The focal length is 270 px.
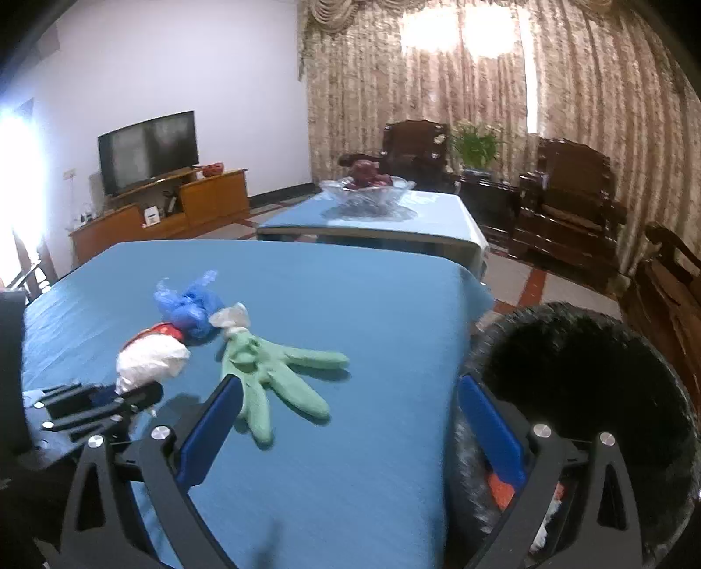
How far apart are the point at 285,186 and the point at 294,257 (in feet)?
11.682

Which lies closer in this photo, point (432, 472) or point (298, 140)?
point (432, 472)

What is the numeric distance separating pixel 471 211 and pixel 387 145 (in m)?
1.254

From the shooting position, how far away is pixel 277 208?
10.537 feet

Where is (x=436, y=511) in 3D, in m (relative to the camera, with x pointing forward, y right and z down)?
(0.131, 0.057, 0.141)

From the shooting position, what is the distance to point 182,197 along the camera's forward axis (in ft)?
7.370

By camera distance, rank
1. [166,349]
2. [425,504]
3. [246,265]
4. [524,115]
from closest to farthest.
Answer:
[425,504]
[166,349]
[246,265]
[524,115]

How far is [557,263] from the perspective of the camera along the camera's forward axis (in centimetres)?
153.8

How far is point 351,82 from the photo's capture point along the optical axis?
8.635ft

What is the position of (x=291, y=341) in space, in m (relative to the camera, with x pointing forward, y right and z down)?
(0.293, -0.066, 0.047)

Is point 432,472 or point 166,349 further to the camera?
point 166,349

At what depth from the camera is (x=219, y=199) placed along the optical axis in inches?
101.80

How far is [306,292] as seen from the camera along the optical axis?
1.248 ft

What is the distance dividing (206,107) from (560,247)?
3753 millimetres

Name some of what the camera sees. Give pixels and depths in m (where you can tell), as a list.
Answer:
- TV (147, 151): 1.848 m
- glove (276, 377): 0.229 m
- white wad (149, 361): 0.164 m
- glass fruit bowl (366, 191)
- black trash bin (592, 394)

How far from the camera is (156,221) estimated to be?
2165 millimetres

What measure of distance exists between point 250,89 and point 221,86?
439 mm

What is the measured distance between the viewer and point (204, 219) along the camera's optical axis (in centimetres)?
253.1
